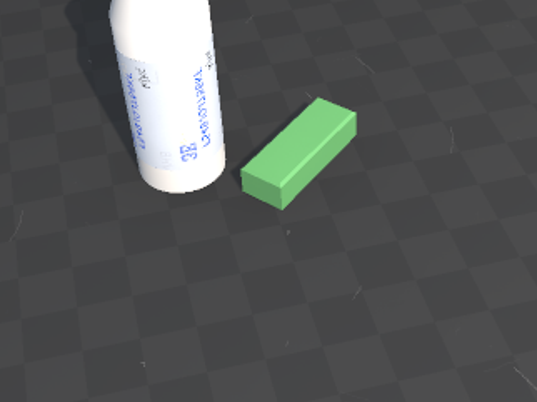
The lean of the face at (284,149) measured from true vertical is 90°.
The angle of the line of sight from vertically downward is 46°.
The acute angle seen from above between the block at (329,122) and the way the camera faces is 39°.
